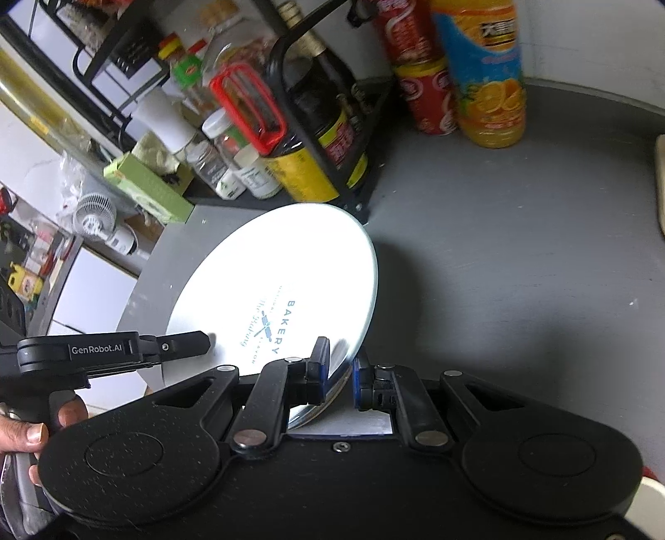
> Compute the depth of point <306, 63> in camera coordinates.
1) 109 millimeters
2) 235 millimeters
2
> Please compare point <382, 497> and the orange juice bottle seen at <486, 79> and say which is nearer to the camera.
1) point <382, 497>
2) the orange juice bottle seen at <486, 79>
1
> Camera-to-point <540, 361> range?
1) 799 millimeters
2) 203 millimeters
3) 102 millimeters
4) 402 millimeters
2
> Estimate how far point <382, 497> lies from point <540, 361> in the physical scene.
1) 224 millimeters
2) 149 millimeters
1
> Can you tell me whether point <306, 151> or point <333, 308> is closer to the camera?
1) point <306, 151>
2) point <333, 308>
2
> In this image, which is closer: point <235, 307> or point <96, 185>?
1) point <96, 185>
2) point <235, 307>
2
